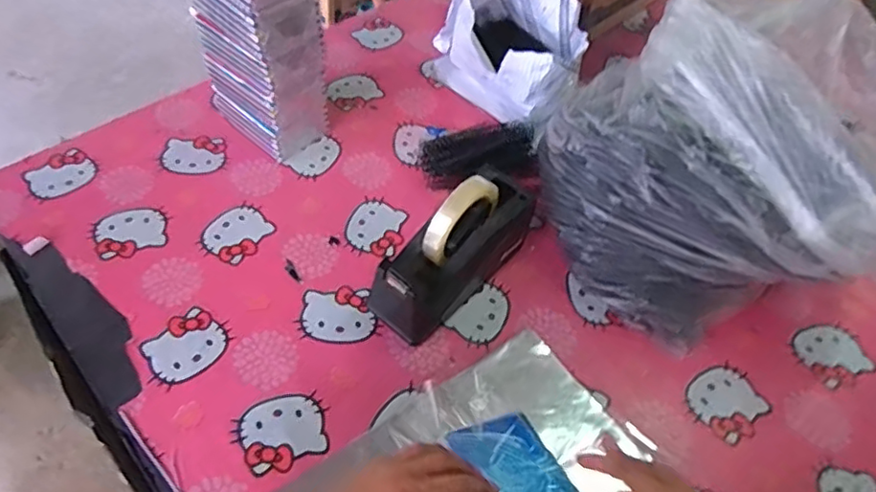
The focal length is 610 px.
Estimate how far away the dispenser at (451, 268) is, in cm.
67.2
